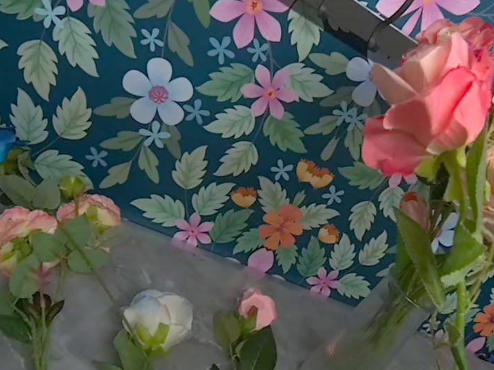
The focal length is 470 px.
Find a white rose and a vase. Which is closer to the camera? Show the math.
White rose: at (159, 316), depth ≈ 51.2 cm
Vase: at (341, 369), depth ≈ 58.3 cm
Depths: 51.2 < 58.3
Closer: white rose
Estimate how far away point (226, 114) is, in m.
0.641
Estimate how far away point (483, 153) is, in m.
0.248
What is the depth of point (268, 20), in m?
0.589
